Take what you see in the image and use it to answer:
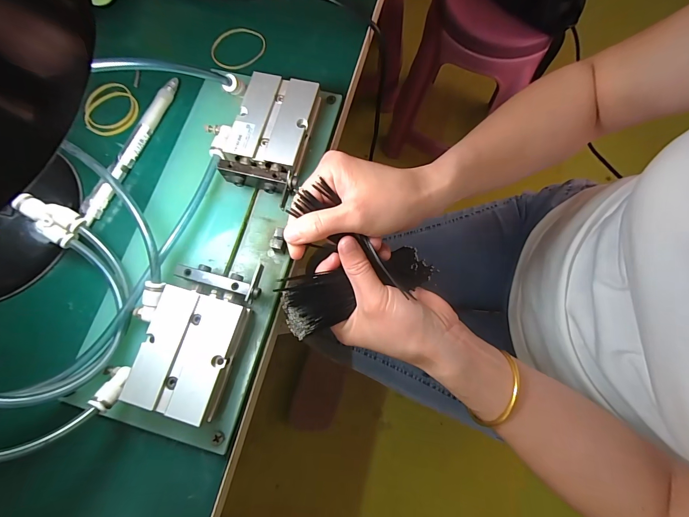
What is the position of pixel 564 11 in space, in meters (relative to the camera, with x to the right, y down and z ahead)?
(0.425, -0.478, 0.633)

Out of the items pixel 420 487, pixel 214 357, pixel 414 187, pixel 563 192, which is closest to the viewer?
pixel 214 357

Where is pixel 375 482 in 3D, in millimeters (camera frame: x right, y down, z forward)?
(92, 662, 968)

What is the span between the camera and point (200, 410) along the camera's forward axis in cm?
19.6

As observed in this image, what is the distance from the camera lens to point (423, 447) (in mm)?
1078

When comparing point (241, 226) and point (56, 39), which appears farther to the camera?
point (241, 226)

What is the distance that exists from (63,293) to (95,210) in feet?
0.218

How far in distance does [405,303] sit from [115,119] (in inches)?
11.46

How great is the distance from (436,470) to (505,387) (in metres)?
1.021

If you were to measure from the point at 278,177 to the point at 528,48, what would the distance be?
71.4 centimetres

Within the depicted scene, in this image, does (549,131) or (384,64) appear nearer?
(549,131)

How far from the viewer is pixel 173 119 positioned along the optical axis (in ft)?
0.929

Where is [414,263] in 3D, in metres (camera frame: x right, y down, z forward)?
(0.058, 0.004, 0.271)

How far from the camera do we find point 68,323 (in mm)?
237

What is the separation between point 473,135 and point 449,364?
17.7 cm

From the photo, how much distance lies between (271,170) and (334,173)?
0.049 meters

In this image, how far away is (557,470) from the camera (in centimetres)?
23.0

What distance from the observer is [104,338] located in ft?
0.690

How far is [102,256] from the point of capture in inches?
9.10

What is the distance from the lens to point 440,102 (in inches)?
46.43

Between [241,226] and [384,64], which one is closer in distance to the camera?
[241,226]

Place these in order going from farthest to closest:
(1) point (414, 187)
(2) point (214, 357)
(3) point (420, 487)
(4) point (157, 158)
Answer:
(3) point (420, 487), (4) point (157, 158), (1) point (414, 187), (2) point (214, 357)

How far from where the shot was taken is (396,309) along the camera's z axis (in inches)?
8.85
